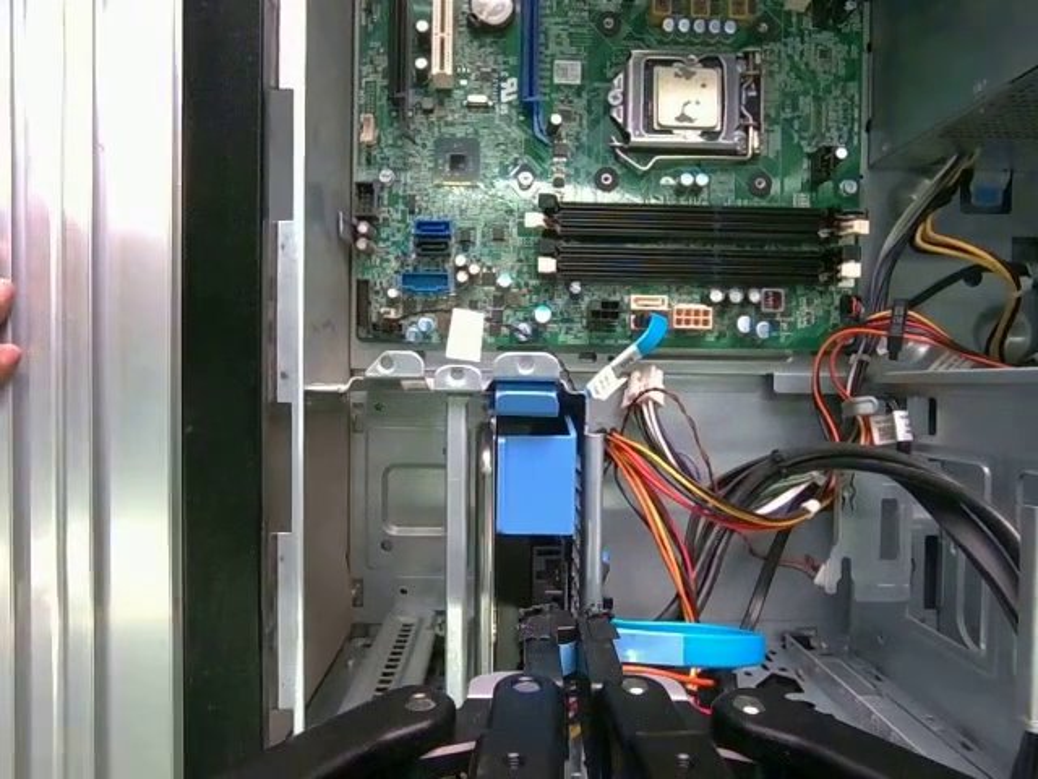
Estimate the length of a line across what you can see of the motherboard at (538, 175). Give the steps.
True span ~ 25.2 cm
Opposite edges: (354, 175), (860, 175)
Apparent span = 860 - 354 = 506 px
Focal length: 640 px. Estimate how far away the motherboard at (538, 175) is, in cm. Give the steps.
Distance = focal length * true span / apparent span = 640 * 25.2 / 506 = 31.9 cm
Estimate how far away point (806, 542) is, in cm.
33.4
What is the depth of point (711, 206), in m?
0.31
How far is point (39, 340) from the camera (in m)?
0.33
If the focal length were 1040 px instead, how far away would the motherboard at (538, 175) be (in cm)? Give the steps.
Distance = focal length * true span / apparent span = 1040 * 25.2 / 506 = 51.8 cm
